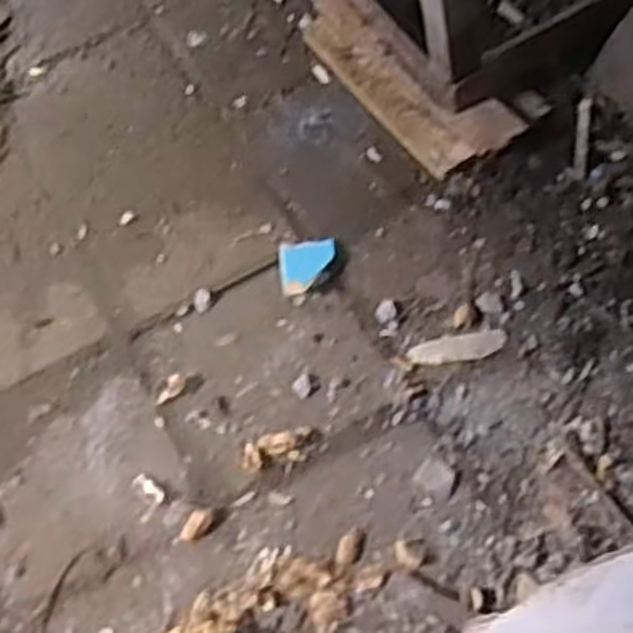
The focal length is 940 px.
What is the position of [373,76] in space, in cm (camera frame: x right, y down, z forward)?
(6.2, -26.1, 101.2)

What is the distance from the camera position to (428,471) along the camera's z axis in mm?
798

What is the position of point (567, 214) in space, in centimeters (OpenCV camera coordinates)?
(24.4, -9.9, 91.4)

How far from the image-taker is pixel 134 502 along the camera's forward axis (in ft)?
2.657

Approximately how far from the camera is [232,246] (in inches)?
36.90

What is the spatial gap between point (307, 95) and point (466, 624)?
1.910ft

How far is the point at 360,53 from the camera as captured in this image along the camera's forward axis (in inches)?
40.49

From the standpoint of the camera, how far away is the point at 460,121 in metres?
0.961

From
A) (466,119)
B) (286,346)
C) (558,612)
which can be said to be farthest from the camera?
(466,119)

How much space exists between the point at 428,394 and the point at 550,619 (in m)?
0.229

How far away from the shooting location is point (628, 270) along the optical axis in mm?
878

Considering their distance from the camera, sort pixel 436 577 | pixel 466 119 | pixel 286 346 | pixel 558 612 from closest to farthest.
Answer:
1. pixel 558 612
2. pixel 436 577
3. pixel 286 346
4. pixel 466 119

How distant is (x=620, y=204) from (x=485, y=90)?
0.180m

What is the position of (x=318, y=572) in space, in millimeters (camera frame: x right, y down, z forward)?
(2, 202, 758)

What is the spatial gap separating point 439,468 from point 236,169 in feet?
1.270

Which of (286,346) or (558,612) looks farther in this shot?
(286,346)

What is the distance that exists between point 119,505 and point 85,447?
0.066 metres

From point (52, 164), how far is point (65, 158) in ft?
0.051

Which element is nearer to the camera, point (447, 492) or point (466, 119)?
point (447, 492)

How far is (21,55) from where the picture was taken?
1106 mm

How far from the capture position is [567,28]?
3.135ft

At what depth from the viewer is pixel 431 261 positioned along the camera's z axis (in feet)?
2.956

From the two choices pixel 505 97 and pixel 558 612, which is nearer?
pixel 558 612
